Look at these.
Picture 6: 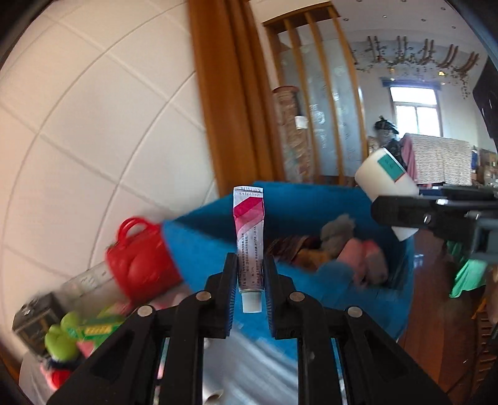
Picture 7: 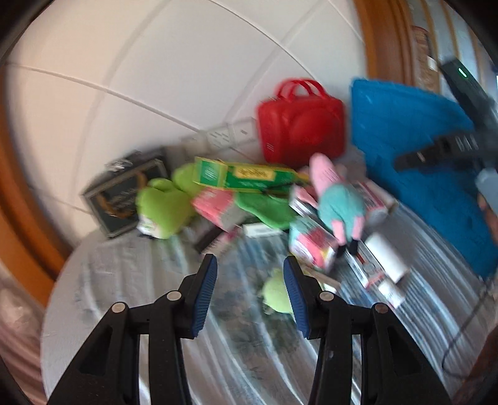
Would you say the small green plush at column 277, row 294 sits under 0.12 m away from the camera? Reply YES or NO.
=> NO
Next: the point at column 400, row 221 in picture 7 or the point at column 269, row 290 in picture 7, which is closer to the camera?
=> The point at column 269, row 290 in picture 7
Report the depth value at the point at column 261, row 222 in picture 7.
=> ~0.390 m
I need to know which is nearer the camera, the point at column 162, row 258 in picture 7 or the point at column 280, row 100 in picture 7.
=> The point at column 162, row 258 in picture 7
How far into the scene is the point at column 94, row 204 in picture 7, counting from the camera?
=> ~0.412 m
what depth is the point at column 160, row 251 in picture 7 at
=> ~0.420 m
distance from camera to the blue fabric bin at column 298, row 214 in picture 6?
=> ~0.630 m
